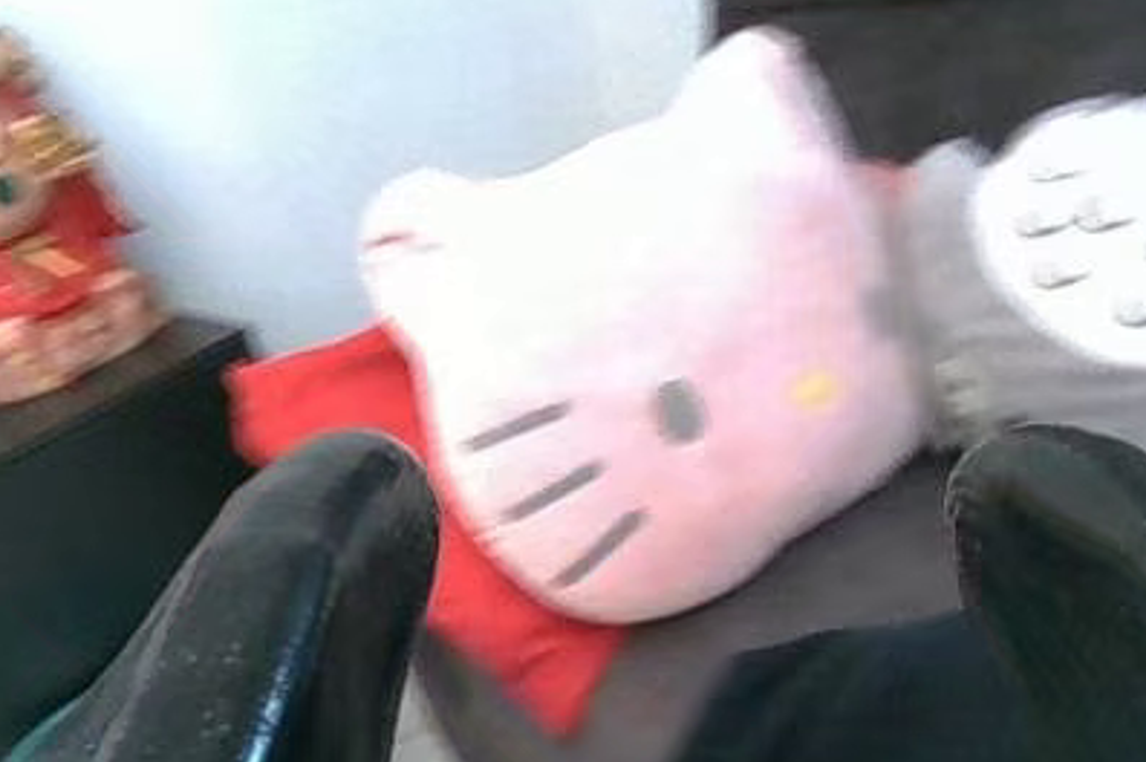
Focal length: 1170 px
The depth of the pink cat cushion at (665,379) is 74.6 cm.
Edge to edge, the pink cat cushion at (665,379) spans 34.3 cm.
